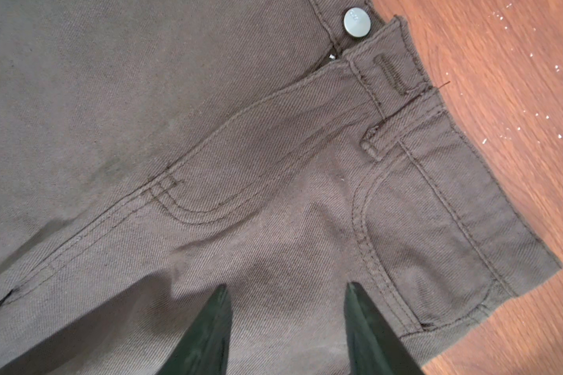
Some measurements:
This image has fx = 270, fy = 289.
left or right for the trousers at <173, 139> To grasp the trousers at <173, 139>, the jaws have to slide left.
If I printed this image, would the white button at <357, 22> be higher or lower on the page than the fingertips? In the image, the white button at <357, 22> appears higher than the fingertips.
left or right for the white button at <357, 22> To grasp the white button at <357, 22>, the jaws have to slide right.
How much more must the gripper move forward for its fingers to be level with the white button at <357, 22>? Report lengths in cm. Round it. Looking down the gripper's axis, the fingertips are behind the white button at <357, 22> by 11 centimeters.
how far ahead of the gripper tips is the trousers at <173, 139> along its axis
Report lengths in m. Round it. Looking down the gripper's axis, the fingertips are behind the trousers at <173, 139> by 0.09 meters.
